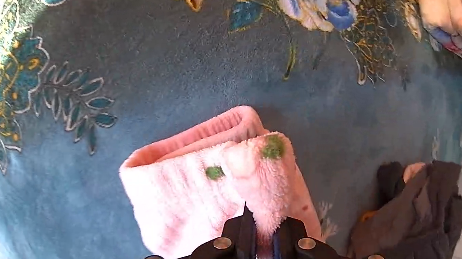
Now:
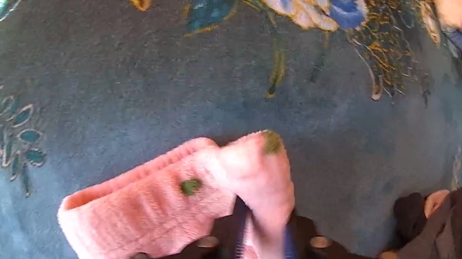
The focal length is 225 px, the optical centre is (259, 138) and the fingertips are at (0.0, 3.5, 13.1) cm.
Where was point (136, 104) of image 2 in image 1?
[195, 80]
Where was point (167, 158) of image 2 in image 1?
[219, 120]
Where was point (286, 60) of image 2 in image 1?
[297, 53]
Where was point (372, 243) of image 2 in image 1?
[359, 199]
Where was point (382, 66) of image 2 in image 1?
[367, 58]
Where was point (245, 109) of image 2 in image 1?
[270, 87]
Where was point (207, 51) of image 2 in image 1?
[244, 45]
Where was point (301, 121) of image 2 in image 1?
[307, 97]
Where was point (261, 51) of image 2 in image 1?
[280, 46]
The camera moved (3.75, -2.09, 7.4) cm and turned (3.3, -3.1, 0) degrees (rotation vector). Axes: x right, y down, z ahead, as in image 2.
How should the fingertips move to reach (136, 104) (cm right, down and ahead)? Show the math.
Same point in image 1: (195, 80)
Lens distortion: too large to triangulate
Depth ~ 14.5 cm
Right of the camera ~ -9.0 cm
Down from the camera ~ -2.5 cm
Offset = (right, down, depth) - fingertips = (-9.0, -2.5, 14.5) - (0.0, 3.5, 13.1) = (-9.0, -6.0, 1.4) cm
Is that point where the fingertips would close? no
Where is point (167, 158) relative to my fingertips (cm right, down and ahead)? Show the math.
Same point in image 1: (219, 120)
Lens distortion: too large to triangulate
Depth ~ 15.1 cm
Right of the camera ~ -6.6 cm
Down from the camera ~ 1.4 cm
Offset = (right, down, depth) - fingertips = (-6.6, 1.4, 15.1) - (0.0, 3.5, 13.1) = (-6.6, -2.1, 2.0) cm
Is that point where the fingertips would close? no
